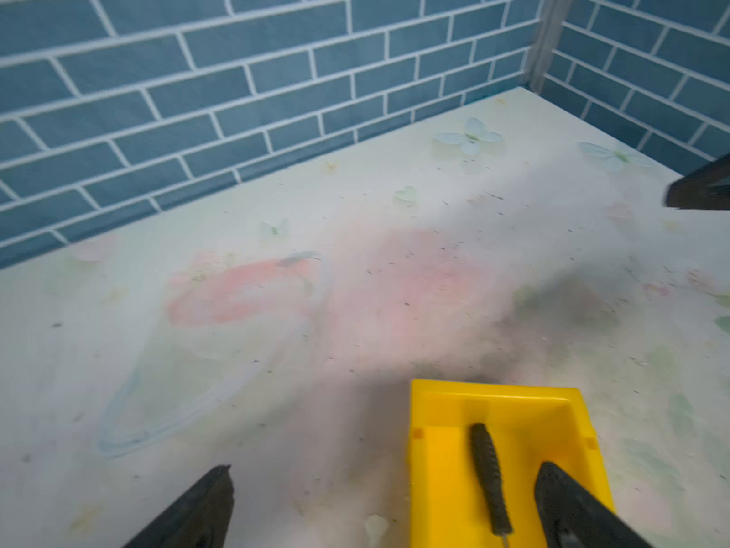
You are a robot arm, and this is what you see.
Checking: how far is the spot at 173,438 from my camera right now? 271 millimetres.
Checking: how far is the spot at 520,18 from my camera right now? 590 millimetres.
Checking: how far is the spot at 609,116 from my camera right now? 557 millimetres.
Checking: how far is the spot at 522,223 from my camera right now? 414 millimetres.
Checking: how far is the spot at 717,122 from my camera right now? 443 millimetres.
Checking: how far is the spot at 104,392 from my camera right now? 301 millimetres.
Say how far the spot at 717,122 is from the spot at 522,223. Roughly 342 millimetres in a straight line.
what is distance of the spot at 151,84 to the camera The spot at 151,84 sits about 390 millimetres away.
